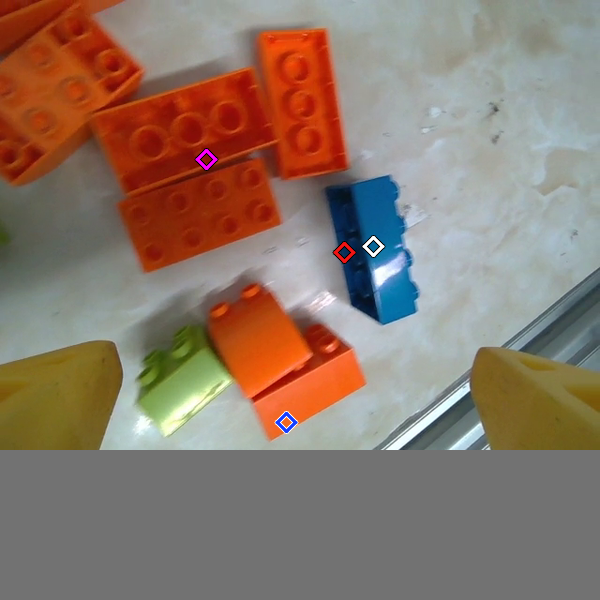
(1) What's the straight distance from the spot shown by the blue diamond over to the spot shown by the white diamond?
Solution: Roughly 8.2 cm
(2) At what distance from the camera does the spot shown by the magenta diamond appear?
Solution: Roughly 14.7 cm
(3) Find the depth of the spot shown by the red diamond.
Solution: Roughly 18.6 cm
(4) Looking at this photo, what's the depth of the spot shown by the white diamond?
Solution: Roughly 15.8 cm
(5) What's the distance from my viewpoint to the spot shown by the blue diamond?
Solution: Roughly 15.2 cm
